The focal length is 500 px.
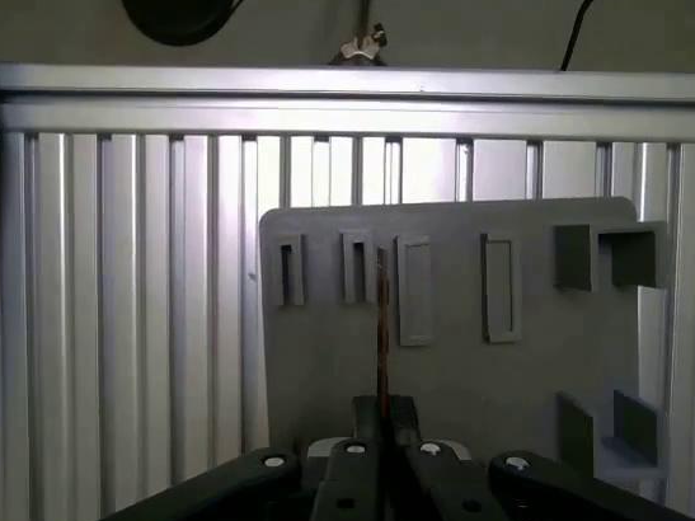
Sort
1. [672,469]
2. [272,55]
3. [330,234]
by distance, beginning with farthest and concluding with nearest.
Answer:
[272,55] → [672,469] → [330,234]

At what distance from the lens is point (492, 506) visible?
3.60 inches

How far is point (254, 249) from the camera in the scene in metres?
0.276

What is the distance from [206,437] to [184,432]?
1.2cm

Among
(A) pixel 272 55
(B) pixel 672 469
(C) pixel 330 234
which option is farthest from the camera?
(A) pixel 272 55

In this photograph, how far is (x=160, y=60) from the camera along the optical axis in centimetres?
106.4

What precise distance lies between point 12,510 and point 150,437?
0.290 ft

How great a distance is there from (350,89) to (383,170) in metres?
0.048

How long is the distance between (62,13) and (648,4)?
127.4cm

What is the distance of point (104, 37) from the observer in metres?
1.060

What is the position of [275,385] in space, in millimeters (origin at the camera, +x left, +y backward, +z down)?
(39, -272, 68)

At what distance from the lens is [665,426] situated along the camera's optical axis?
244mm

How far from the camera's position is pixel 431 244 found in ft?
0.884

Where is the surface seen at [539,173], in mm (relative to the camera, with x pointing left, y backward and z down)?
(-107, -280, -48)

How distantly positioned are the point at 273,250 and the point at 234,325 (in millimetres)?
54

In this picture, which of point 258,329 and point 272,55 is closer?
point 258,329

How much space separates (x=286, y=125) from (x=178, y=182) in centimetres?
6.7

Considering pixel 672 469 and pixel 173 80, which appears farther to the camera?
pixel 672 469

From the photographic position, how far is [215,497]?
0.096m

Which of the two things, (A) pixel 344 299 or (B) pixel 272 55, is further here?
(B) pixel 272 55

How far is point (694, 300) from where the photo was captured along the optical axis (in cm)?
28.6

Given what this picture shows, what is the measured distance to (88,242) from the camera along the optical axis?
0.892ft

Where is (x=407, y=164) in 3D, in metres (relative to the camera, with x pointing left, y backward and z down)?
(-0.033, -0.277, -0.053)
